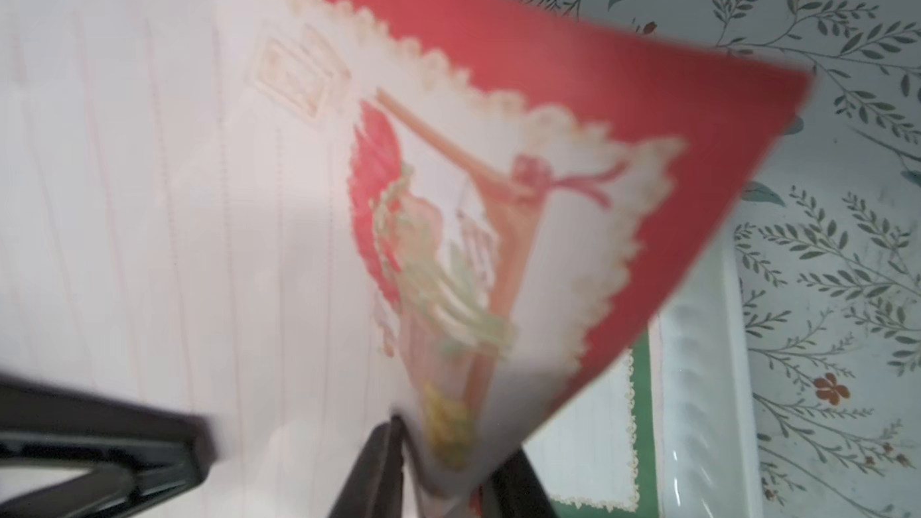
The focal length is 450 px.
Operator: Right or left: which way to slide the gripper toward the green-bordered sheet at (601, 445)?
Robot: Right.
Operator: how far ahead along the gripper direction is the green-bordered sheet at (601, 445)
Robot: 3.9in.
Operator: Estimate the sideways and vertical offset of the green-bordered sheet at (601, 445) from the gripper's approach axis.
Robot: 3.3in right, 5.3in down.
